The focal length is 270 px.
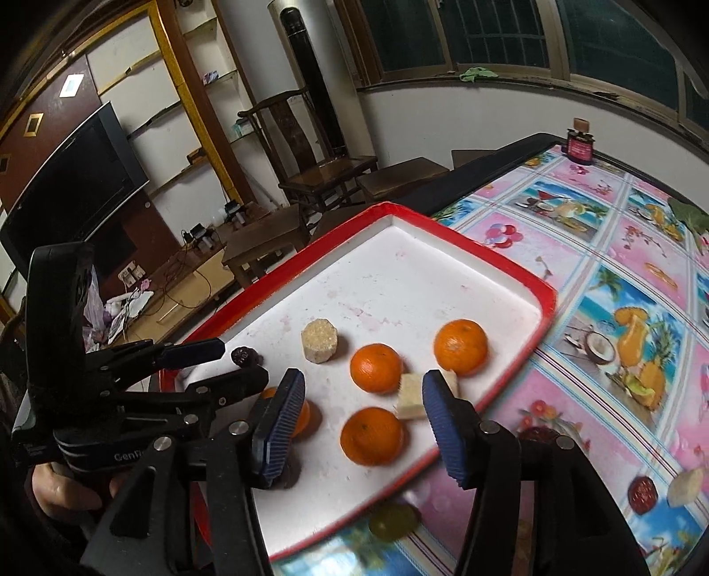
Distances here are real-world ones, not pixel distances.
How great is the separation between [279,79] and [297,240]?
51.16 inches

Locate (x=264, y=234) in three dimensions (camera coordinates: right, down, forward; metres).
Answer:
(-0.409, -0.295, 1.066)

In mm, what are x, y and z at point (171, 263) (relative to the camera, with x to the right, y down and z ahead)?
(-1325, -287, 1548)

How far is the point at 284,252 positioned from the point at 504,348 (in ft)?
5.681

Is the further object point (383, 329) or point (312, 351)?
point (383, 329)

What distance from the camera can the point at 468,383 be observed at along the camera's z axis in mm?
169

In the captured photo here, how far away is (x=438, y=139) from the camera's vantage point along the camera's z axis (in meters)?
1.408

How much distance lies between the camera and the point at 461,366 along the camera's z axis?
15.8cm

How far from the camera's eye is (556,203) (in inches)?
10.99

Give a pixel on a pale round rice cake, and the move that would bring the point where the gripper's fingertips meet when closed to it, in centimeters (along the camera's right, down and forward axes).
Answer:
(320, 340), offset (-3.1, -1.1, 6.3)

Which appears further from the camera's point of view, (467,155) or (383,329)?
(467,155)

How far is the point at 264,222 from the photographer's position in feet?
3.753

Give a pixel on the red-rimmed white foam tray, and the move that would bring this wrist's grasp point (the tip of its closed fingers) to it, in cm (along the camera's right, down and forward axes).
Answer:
(484, 249), offset (10.2, -8.4, 8.1)

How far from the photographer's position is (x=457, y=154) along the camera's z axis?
3.843ft

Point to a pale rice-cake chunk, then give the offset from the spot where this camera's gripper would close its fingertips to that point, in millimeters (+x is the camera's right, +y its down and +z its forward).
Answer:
[412, 396], offset (27, 15, 18)

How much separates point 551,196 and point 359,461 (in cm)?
39.0

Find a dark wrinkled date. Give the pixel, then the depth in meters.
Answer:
[245, 356], 0.207 meters

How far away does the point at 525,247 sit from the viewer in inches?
9.56

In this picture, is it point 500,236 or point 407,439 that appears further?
point 500,236

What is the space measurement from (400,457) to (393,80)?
2025mm

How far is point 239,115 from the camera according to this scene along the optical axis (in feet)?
3.607

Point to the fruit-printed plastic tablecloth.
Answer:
(621, 284)
